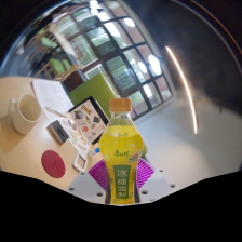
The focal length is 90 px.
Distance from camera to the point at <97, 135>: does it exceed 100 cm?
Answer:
Nope.
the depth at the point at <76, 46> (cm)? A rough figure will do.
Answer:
It's 203 cm away.
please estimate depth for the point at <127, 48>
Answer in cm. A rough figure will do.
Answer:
Estimated at 235 cm.
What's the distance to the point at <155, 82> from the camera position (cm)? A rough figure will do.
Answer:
Estimated at 287 cm.
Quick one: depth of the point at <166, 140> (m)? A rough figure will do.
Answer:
1.67 m, roughly.
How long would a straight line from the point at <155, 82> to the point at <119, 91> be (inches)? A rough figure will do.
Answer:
Somewhere around 49 in.
